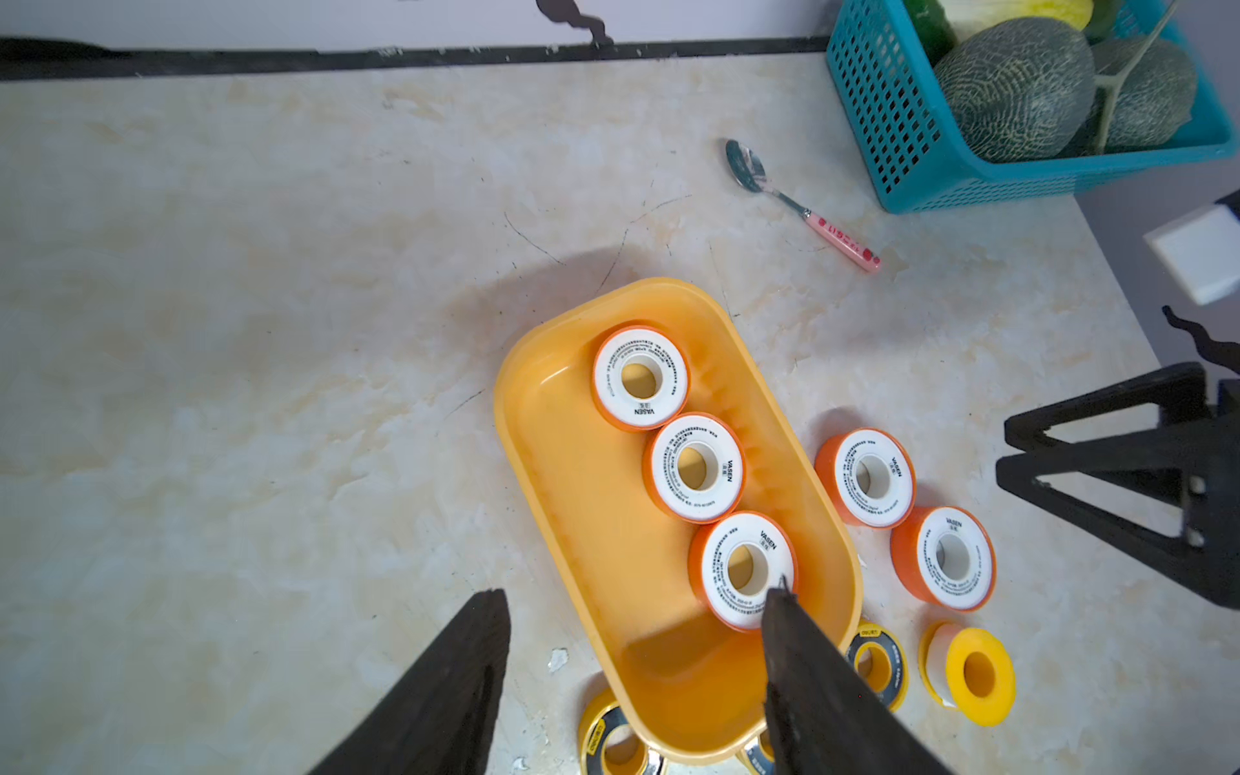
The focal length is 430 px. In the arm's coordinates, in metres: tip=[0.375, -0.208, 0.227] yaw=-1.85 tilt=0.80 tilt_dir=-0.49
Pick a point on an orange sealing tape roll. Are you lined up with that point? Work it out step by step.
Orange sealing tape roll: pixel (639, 378)
Going straight down, the gripper lands at: (569, 560)
Gap right in the image: about 0.054 m
Gap up in the image: about 0.114 m
Image right, in the arm's axes = (cos(yaw), sin(yaw)) = (cos(-1.85), sin(-1.85)) = (-0.276, -0.961)
Image up, in the arm's axes = (-sin(yaw), cos(yaw)) = (0.961, -0.276)
Move = gap right * image right + gap up * image up = 0.054 * (-0.276, -0.961) + 0.114 * (0.961, -0.276) = (0.095, -0.083) m
Target = tip + move = (0.375, -0.208) + (0.095, -0.083) = (0.470, -0.291) m
Length of the move = sqrt(0.095^2 + (-0.083)^2) = 0.126 m
Lined up (within 0.02 m)? 0.126 >= 0.02, so no
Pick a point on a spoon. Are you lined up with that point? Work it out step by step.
Spoon: pixel (743, 159)
Going straight down, the gripper lands at: (569, 560)
Gap right in the image: about 0.148 m
Gap up in the image: about 0.305 m
Image right, in the arm's axes = (cos(yaw), sin(yaw)) = (cos(-1.85), sin(-1.85)) = (-0.276, -0.961)
Image up, in the arm's axes = (-sin(yaw), cos(yaw)) = (0.961, -0.276)
Move = gap right * image right + gap up * image up = 0.148 * (-0.276, -0.961) + 0.305 * (0.961, -0.276) = (0.252, -0.226) m
Target = tip + move = (0.375, -0.208) + (0.252, -0.226) = (0.627, -0.434) m
Length of the move = sqrt(0.252^2 + (-0.226)^2) = 0.338 m
Lined up (within 0.02 m)? 0.338 >= 0.02, so no
